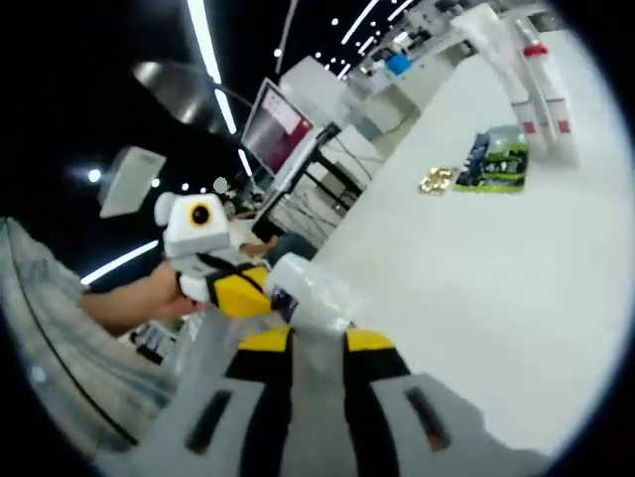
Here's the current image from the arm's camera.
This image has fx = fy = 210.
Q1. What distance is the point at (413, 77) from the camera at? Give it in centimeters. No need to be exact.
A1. 191 centimeters

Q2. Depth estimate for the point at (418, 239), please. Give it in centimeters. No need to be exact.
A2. 26 centimeters

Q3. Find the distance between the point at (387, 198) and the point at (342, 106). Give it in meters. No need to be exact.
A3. 4.39 meters

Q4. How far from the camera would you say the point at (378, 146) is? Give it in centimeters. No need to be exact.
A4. 336 centimeters

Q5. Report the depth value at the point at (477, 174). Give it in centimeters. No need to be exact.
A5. 22 centimeters

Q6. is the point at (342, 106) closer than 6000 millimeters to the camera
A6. yes

